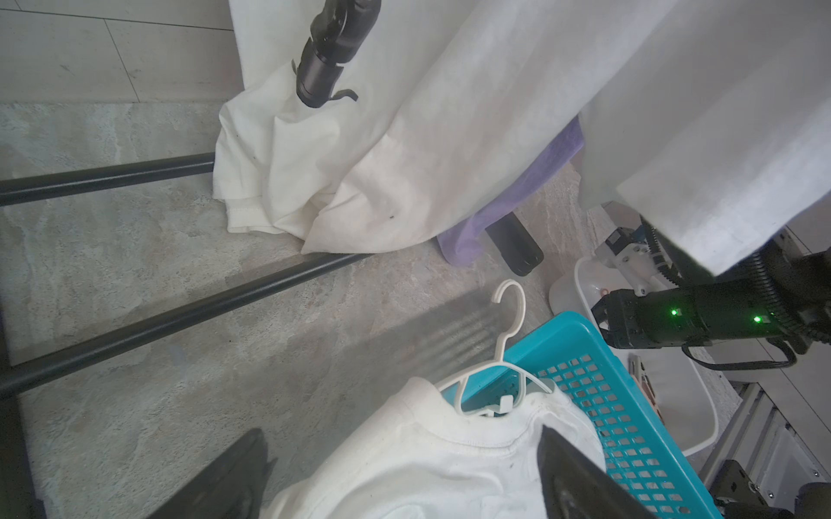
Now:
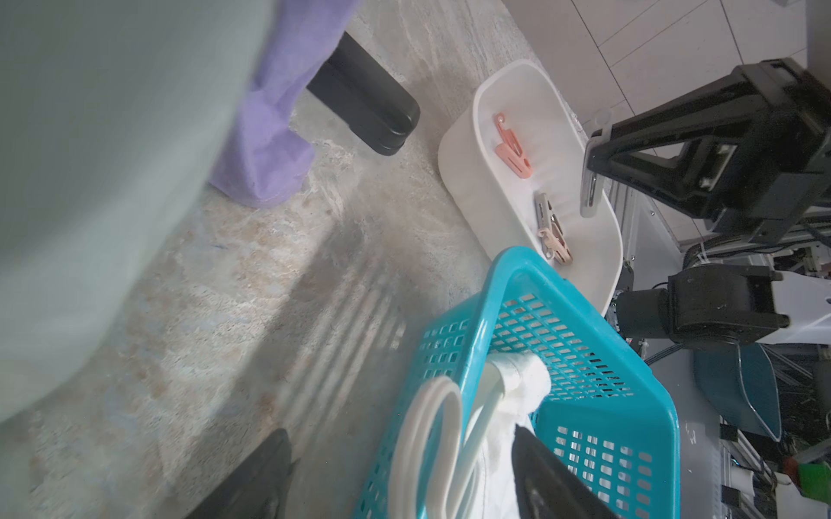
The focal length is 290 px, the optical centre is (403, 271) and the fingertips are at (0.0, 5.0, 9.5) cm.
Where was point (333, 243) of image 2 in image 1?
[473, 295]
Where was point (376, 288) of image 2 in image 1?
[487, 330]
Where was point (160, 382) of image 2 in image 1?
[386, 299]
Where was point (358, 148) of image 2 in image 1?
[503, 265]
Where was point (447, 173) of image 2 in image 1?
[553, 299]
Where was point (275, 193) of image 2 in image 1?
[458, 261]
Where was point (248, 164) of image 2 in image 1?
[457, 243]
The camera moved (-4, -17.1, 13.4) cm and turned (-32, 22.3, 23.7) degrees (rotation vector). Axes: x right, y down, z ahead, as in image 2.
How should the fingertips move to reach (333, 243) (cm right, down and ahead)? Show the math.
In image 1: (473, 295)
Lens distortion: small
With the camera's turn undone = (473, 295) rotated by (32, -22.3, -23.7) degrees = (327, 115)
Shift in y = 115 − 243 = -128 px
Pixels from centre = 115 − 271 = -156 px
Depth = (focal length × move down − pixels from centre × move ahead) ÷ shift = (290 × (-17.1) − (-156) × 13.4) ÷ (-128) = (-4959 − (-2090.4)) ÷ (-128) = -2868.6 ÷ (-128) = 22.4 cm
Right of the camera = (x − centre x) × depth ÷ focal length = (333 − 403) × 22.4 ÷ 290 = -5.4 cm
Down from the camera = (y − centre y) × depth ÷ focal length = (243 − 271) × 22.4 ÷ 290 = -2.2 cm
From the fingertips = (right, down, depth) − fingertips = (-5.4, -2.2, 22.4) − (0.0, 5.0, 9.5) = (-5.4, -7.2, 12.9) cm
Would closing now pinch that exact spot? no
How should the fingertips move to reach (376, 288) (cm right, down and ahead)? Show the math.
In image 1: (487, 330)
Lens distortion: small
With the camera's turn undone = (487, 330) rotated by (32, -22.3, -23.7) degrees = (355, 149)
Shift in y = 149 − 288 = -139 px
Pixels from centre = 149 − 271 = -122 px
Depth = (focal length × move down − pixels from centre × move ahead) ÷ shift = (290 × (-17.1) − (-122) × 13.4) ÷ (-139) = (-4959 − (-1634.8)) ÷ (-139) = -3324.2 ÷ (-139) = 23.9 cm
Right of the camera = (x − centre x) × depth ÷ focal length = (376 − 403) × 23.9 ÷ 290 = -2.2 cm
Down from the camera = (y − centre y) × depth ÷ focal length = (288 − 271) × 23.9 ÷ 290 = 1.4 cm
From the fingertips = (right, down, depth) − fingertips = (-2.2, 1.4, 23.9) − (0.0, 5.0, 9.5) = (-2.2, -3.6, 14.4) cm
Would closing now pinch that exact spot? no
